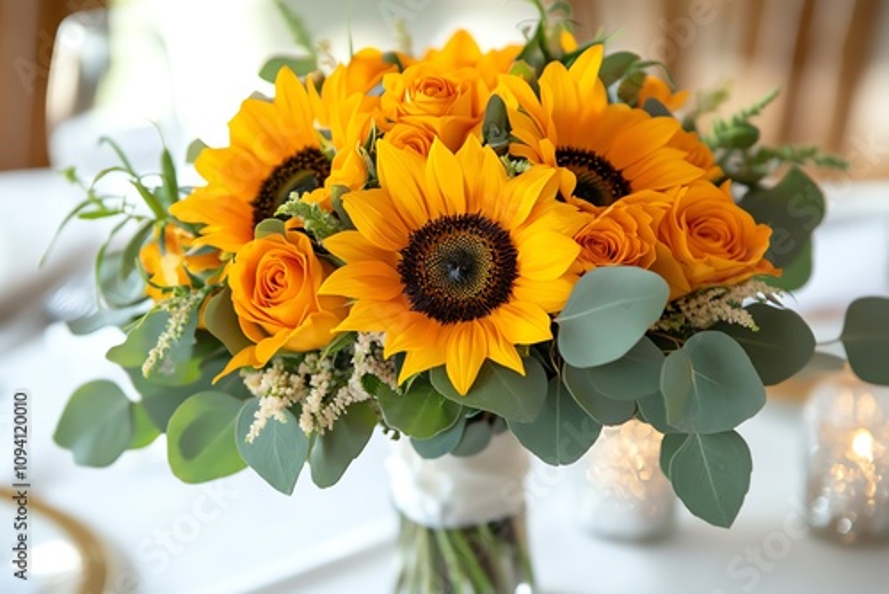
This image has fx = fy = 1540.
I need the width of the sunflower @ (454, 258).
11.7 centimetres.
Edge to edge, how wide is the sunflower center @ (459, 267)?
5.5 centimetres.
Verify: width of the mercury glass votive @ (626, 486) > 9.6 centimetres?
No.
